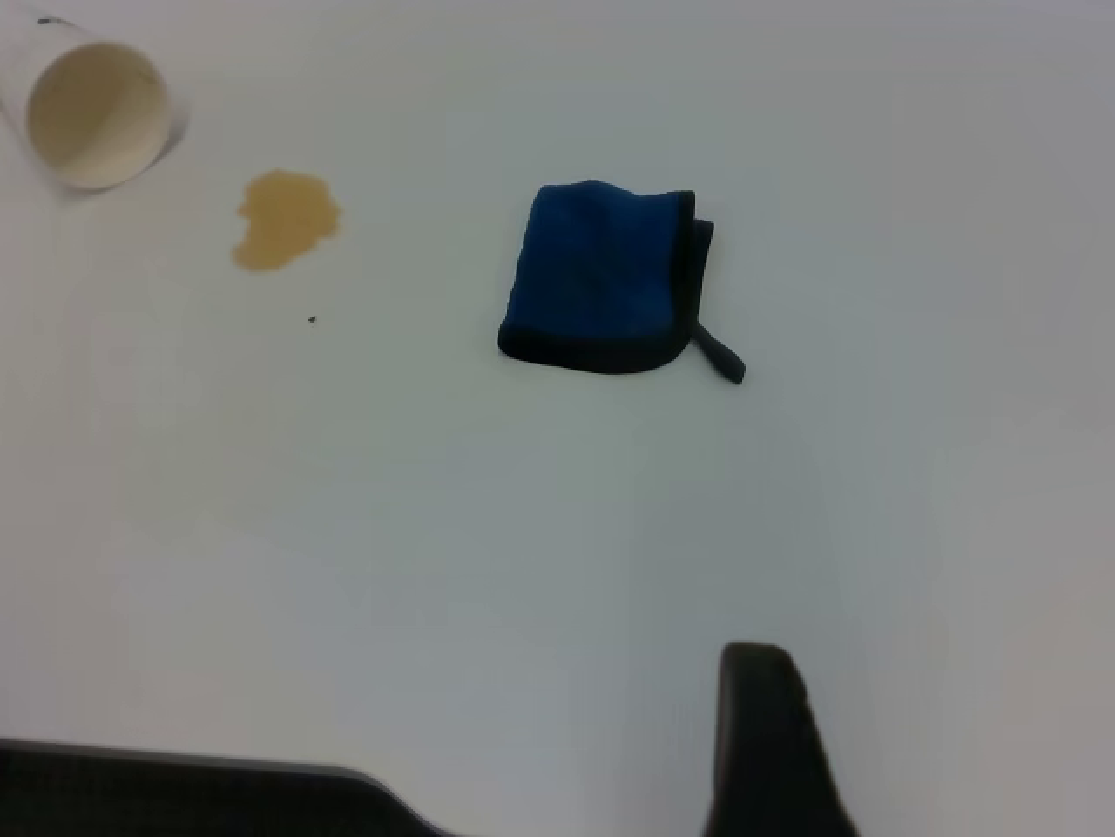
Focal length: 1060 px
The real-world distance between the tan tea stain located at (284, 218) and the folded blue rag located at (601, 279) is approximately 200 mm.
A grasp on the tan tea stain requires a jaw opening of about 61 mm.
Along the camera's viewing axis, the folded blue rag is 585 mm out.
